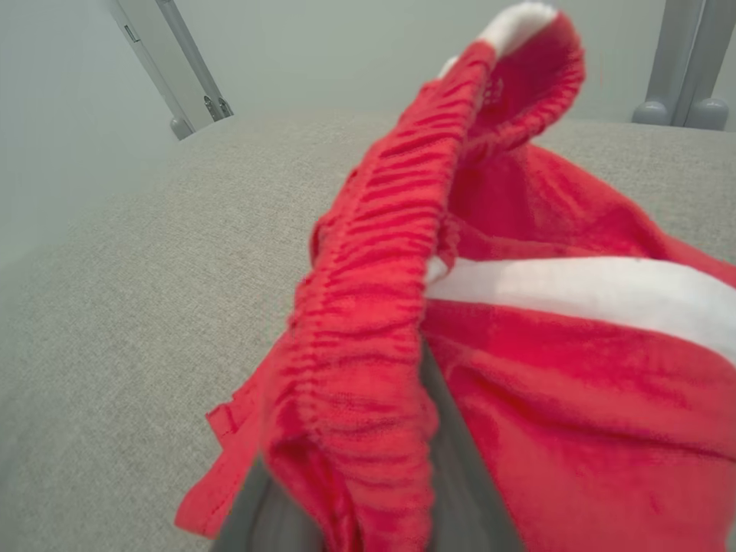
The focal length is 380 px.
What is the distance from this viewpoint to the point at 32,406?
224 millimetres

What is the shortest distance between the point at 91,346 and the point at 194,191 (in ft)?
0.589

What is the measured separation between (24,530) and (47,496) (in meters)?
0.017

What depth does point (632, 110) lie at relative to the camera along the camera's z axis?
502 millimetres

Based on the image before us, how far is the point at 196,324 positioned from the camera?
22.7 centimetres

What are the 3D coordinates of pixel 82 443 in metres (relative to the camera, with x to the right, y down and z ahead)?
(-0.152, 0.090, 0.194)

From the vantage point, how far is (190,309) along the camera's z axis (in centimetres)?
23.8

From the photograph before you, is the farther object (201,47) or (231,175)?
(201,47)

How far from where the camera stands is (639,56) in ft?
1.508

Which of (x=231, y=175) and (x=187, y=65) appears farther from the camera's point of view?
(x=187, y=65)

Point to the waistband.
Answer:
[362,321]

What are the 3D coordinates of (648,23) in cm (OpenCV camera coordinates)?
(32.5, -29.3, 43.2)

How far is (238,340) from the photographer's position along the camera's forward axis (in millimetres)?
209

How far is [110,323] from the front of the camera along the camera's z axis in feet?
0.826

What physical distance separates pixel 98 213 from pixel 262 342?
13.10 inches

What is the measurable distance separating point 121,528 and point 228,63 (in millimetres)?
1007

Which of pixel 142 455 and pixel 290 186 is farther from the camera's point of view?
pixel 290 186

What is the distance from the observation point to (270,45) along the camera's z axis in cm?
79.3
